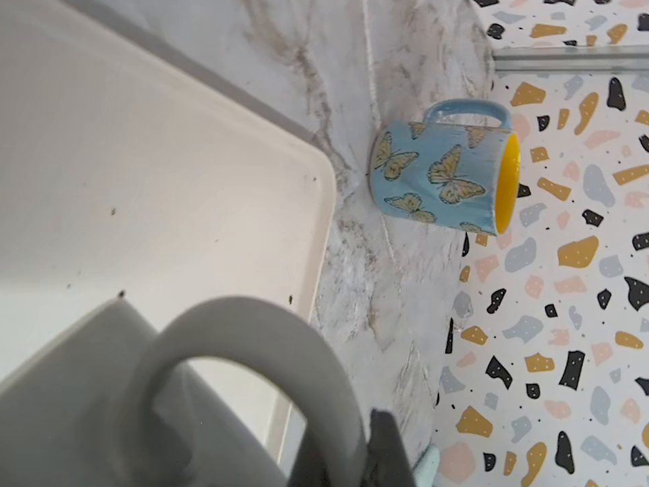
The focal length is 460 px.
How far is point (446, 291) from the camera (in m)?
0.653
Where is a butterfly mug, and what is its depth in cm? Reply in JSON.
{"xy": [445, 171], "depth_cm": 37.1}
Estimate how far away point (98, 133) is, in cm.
19.6
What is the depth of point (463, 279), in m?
0.759
